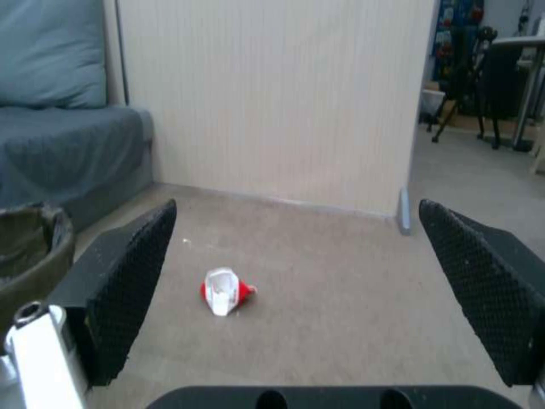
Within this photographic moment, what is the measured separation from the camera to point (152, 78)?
1.302 metres

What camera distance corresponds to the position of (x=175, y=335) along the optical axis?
2.069ft

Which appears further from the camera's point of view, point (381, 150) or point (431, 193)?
point (431, 193)

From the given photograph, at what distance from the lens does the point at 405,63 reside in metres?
1.084

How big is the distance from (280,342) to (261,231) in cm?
47.4

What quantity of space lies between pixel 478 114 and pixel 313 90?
2514mm

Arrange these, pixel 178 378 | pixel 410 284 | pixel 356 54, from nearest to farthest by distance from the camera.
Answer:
pixel 178 378 < pixel 410 284 < pixel 356 54

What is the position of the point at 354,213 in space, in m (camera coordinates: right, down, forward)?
(0.368, 0.038, 1.255)

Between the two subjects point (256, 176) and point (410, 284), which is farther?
point (256, 176)

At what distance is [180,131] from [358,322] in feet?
3.457

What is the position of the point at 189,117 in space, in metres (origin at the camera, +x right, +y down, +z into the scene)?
(-0.400, -0.305, 1.320)

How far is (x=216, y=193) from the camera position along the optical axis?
1.346m

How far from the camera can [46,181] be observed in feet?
2.676

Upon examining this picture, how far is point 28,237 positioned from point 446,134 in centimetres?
348.8

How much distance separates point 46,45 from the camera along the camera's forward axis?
1135 millimetres

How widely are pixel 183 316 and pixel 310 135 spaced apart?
80.3 centimetres

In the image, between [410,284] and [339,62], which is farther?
[339,62]

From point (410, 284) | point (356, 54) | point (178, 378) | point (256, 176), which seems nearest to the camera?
point (178, 378)

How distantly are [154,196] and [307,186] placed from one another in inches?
28.35

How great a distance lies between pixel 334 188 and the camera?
1.279 metres

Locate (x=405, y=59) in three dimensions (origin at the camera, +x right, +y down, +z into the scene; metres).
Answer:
(0.520, -0.420, 1.081)

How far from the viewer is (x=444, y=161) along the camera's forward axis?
210.1cm

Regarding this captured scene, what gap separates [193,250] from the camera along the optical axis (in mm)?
933
